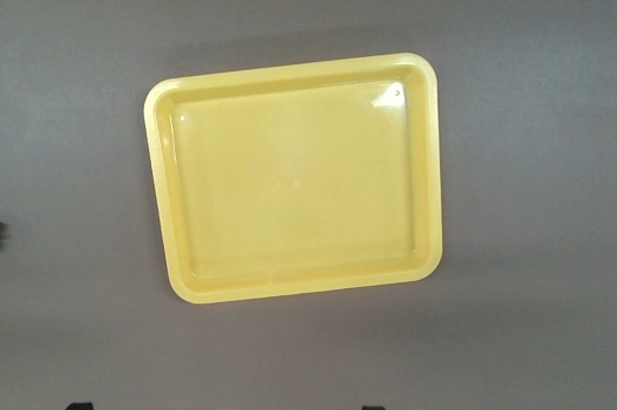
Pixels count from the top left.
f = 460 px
(1) Looking at the picture, what's the actual width of the tray, in millimeters? Reply in plain English.
Solution: That'd be about 330 millimetres.
